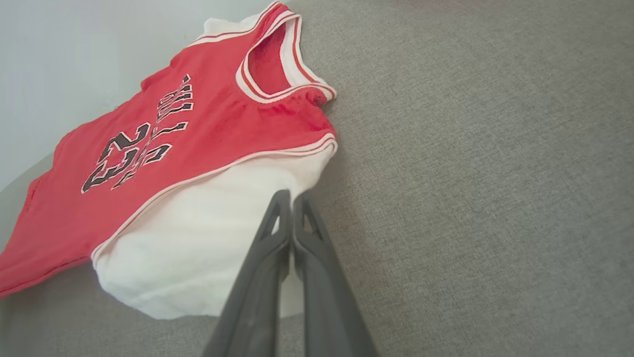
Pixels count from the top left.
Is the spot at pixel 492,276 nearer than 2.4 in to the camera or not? no
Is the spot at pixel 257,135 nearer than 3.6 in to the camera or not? no
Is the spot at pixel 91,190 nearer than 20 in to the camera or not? yes
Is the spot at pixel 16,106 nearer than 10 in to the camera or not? no
